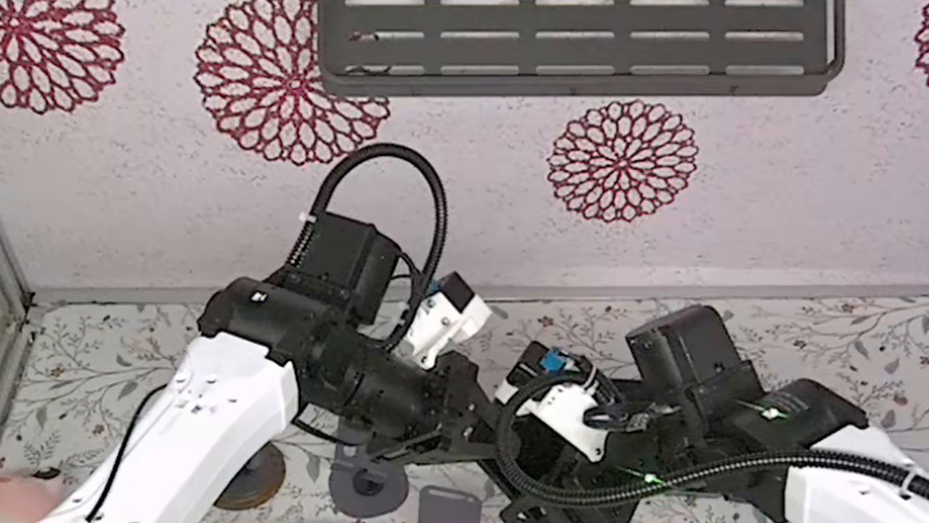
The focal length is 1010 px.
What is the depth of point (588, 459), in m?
0.735
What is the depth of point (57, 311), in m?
1.236
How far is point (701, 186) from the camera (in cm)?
118.1
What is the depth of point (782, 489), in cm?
59.8
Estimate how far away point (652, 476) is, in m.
0.711
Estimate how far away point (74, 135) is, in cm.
110.4
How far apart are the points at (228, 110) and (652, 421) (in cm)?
62.1
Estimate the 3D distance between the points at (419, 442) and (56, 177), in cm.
65.6
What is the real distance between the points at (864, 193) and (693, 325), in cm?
63.0
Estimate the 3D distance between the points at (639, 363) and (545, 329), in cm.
51.6
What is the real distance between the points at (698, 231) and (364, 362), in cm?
66.5
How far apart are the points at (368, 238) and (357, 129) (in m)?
0.464
